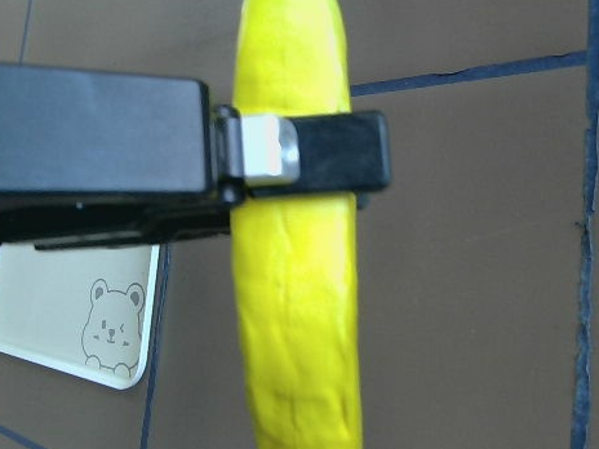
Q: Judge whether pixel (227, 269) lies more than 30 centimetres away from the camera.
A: Yes
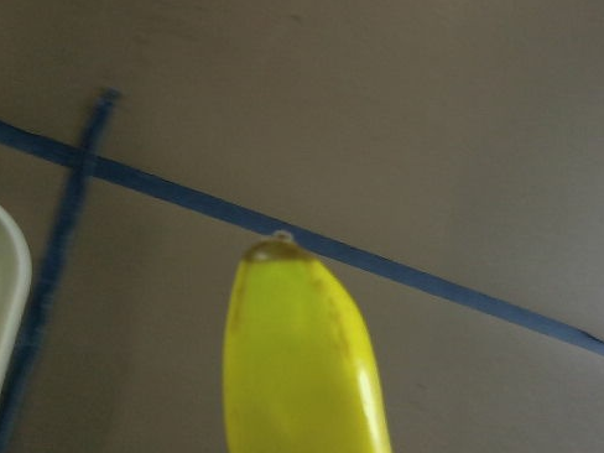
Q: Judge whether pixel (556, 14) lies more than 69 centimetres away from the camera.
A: No
